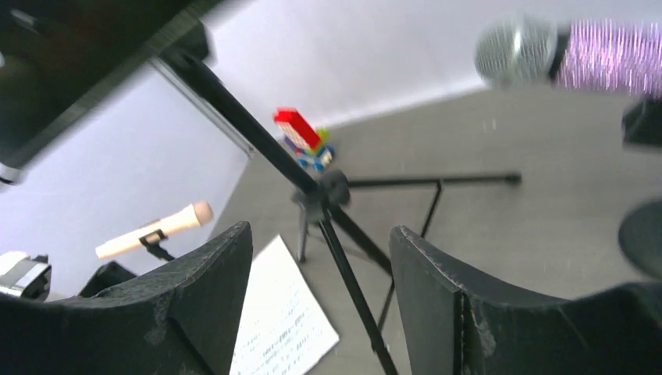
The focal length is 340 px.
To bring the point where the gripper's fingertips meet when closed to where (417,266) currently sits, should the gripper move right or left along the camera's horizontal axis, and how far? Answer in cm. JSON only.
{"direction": "right", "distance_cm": 3.2}

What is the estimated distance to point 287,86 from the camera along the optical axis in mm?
854

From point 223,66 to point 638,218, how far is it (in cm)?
86.2

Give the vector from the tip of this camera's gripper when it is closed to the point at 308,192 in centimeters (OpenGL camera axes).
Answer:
(-1.6, 1.7, -20.2)

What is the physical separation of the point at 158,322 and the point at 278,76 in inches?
32.94

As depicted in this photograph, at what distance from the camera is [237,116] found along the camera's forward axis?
279 millimetres

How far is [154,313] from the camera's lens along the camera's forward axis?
0.065 m

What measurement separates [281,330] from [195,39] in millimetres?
507

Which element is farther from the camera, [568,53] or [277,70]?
[277,70]

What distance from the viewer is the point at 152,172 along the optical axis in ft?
2.914

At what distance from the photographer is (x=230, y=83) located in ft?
2.987

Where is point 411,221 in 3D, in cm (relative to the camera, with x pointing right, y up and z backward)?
(14.2, -5.0, -57.0)

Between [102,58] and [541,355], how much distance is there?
0.262 meters

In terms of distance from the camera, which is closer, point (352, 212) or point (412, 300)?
point (412, 300)

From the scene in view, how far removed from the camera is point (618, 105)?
1.575 feet

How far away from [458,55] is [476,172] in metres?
0.252

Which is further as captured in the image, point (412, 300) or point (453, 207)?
point (453, 207)

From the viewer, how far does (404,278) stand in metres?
0.122

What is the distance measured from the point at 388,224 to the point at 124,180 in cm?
66.3

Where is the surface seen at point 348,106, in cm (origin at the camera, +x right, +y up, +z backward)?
(5.4, 21.3, -84.8)

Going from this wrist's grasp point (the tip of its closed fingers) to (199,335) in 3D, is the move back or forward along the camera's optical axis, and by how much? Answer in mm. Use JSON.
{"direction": "back", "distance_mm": 62}

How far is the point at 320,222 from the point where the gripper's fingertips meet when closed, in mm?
199

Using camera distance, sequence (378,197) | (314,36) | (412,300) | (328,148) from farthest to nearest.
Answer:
1. (328,148)
2. (314,36)
3. (378,197)
4. (412,300)

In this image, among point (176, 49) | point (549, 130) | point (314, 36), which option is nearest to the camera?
point (176, 49)

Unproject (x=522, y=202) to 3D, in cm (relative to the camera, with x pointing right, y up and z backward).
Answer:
(27.9, -1.6, -47.8)

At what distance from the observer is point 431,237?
53.1 centimetres

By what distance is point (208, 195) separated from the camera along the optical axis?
1.012 metres
